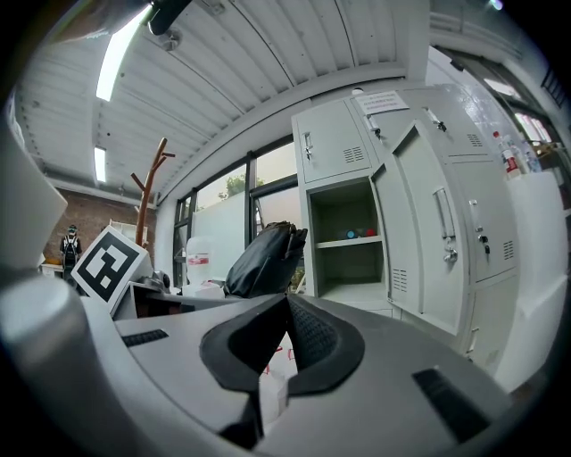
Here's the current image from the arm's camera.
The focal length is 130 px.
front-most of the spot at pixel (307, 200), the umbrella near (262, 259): the umbrella near (262, 259)
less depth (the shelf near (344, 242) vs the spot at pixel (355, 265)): the shelf near (344, 242)
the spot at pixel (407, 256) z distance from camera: 0.273 metres
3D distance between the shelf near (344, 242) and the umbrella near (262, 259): 0.410 metres
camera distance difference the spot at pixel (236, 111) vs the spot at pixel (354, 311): 1.287 metres
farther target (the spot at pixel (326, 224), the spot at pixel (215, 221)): the spot at pixel (215, 221)
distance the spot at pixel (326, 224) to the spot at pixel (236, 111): 1.804 metres
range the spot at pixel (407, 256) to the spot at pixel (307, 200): 0.384 metres
